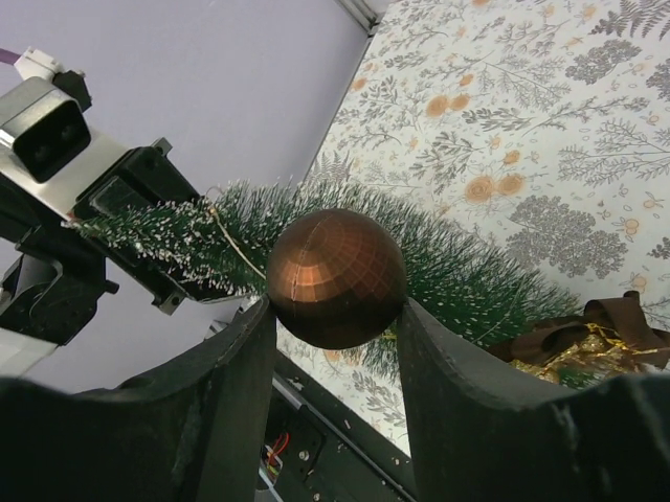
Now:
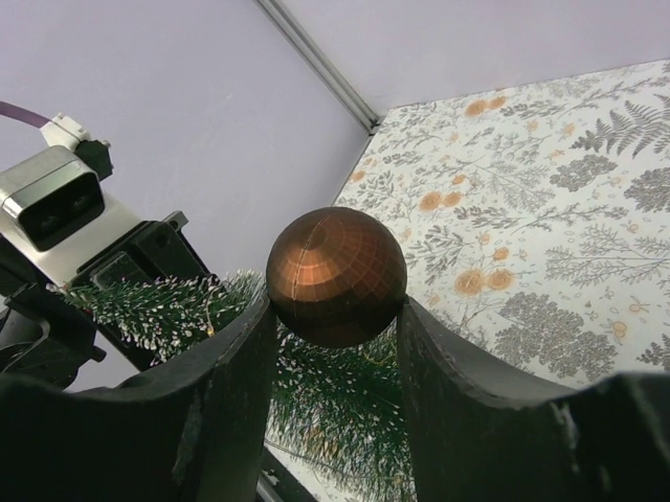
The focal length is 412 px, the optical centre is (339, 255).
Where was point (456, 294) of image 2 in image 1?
[466, 202]
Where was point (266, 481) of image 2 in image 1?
[291, 387]
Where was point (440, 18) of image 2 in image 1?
out of view
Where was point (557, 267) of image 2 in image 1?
[570, 167]
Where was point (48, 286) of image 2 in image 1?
[62, 222]
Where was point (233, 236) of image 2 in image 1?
[236, 159]
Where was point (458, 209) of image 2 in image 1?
[466, 113]
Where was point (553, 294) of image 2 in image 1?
[565, 195]
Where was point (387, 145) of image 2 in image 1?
[389, 47]
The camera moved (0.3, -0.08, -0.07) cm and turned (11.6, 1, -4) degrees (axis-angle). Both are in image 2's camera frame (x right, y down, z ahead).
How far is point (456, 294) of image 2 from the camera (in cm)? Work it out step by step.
Same point in image 1: (466, 202)
Lens distortion: small
Without the rotation = (466, 202) rotated by (-11.6, -1, 4) degrees = (458, 294)
Disparity in x = 458 - 456 = 2 px, too small to triangulate
Depth by eye ≈ 54.5 cm
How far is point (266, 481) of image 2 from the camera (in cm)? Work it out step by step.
Same point in image 1: (291, 387)
Lens distortion: small
Without the rotation = (291, 387) rotated by (-11.6, -1, 4) degrees = (266, 483)
Disparity in y = 483 - 481 = 2 px, too small to triangulate
Depth by eye ≈ 58.8 cm
